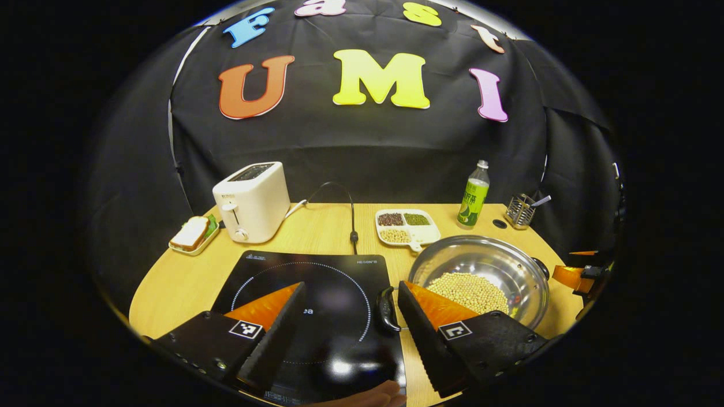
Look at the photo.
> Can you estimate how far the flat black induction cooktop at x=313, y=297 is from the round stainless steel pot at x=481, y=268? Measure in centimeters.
roughly 29.7 cm
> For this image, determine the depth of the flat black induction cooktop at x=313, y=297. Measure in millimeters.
roughly 211 mm
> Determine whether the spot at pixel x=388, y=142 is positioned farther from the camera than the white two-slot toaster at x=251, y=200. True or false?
true
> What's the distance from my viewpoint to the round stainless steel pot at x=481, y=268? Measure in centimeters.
roughly 27.5 cm
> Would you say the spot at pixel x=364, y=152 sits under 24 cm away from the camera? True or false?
false
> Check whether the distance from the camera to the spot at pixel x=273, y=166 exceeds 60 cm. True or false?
false
